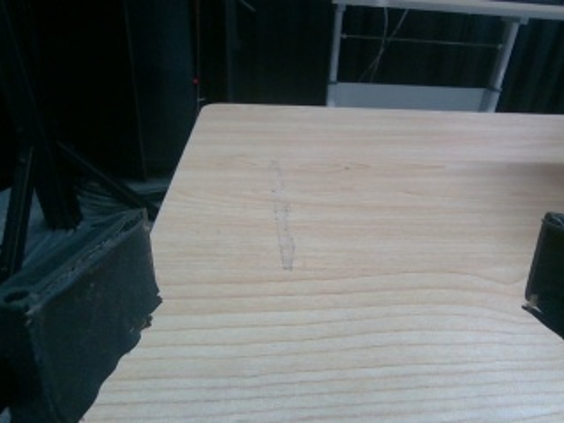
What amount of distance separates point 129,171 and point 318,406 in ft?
4.113

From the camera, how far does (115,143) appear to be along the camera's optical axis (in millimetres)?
1220

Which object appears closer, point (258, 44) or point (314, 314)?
point (314, 314)

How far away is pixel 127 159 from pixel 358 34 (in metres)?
0.902

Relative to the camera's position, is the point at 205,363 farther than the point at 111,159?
No

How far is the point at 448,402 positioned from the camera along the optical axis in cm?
14.4

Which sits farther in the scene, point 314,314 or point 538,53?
point 538,53

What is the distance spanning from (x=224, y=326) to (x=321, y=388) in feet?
0.169

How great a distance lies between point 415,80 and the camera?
4.769ft

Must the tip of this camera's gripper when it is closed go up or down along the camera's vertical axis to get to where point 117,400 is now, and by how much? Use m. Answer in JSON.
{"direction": "down", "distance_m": 0.061}

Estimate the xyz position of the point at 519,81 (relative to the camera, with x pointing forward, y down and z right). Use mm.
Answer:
(1492, -528, 965)

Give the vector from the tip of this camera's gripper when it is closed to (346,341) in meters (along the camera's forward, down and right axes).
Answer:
(0.055, 0.050, 0.012)

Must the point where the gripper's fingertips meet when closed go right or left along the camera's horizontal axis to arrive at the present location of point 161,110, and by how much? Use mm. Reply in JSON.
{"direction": "left", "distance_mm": 387}

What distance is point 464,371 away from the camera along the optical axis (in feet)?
0.511

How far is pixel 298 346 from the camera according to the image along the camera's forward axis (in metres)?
0.165

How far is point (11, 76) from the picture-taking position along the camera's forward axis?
73.5cm

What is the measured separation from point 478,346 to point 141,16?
1.172 meters

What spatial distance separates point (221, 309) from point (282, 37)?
51.20 inches

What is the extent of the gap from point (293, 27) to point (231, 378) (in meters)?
1.342

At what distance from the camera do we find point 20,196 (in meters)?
0.787

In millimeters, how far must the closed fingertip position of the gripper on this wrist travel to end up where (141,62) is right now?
1159

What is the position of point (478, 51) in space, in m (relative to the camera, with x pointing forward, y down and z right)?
(1.408, -0.609, 0.749)

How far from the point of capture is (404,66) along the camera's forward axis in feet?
4.687

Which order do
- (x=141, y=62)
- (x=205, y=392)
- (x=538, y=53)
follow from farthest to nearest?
1. (x=538, y=53)
2. (x=141, y=62)
3. (x=205, y=392)

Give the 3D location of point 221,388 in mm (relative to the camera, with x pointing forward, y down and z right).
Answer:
(147, 67, -23)

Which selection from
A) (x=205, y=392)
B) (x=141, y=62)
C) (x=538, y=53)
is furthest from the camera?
(x=538, y=53)

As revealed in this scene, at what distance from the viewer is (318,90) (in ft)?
4.539
